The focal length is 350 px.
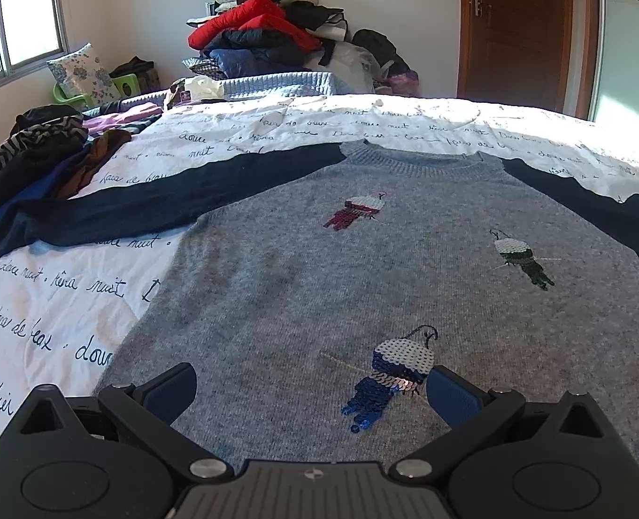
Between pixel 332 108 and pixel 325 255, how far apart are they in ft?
1.496

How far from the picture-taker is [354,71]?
180.3 cm

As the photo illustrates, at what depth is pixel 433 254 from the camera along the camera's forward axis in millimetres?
265

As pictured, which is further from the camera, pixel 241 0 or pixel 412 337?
pixel 241 0

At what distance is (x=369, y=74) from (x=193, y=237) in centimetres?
196.2

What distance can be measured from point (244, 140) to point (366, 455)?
1.521 feet

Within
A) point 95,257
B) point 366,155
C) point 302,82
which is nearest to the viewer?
point 95,257

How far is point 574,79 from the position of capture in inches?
72.83

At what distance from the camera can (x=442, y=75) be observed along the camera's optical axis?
2.175 m

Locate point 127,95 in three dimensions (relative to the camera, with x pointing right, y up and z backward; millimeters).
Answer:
(-1311, 1158, -1966)

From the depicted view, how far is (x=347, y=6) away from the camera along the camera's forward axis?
192.9 centimetres

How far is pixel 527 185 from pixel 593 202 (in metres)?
0.092

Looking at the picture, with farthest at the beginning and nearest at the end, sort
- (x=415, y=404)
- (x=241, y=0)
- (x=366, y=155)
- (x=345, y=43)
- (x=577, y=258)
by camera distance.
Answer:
(x=345, y=43), (x=241, y=0), (x=366, y=155), (x=577, y=258), (x=415, y=404)

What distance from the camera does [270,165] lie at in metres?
0.401

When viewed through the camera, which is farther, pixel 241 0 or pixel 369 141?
pixel 241 0

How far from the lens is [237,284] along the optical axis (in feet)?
0.823

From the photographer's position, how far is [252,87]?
992 millimetres

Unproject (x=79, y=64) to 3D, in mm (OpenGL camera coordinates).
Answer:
(-1517, 1298, -1592)

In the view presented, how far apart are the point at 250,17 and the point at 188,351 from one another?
72.68 inches

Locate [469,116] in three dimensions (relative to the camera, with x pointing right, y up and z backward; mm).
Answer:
(280, 273, -577)

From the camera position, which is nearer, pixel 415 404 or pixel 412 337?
pixel 415 404

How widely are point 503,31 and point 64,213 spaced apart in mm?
2703

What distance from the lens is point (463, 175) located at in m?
0.368
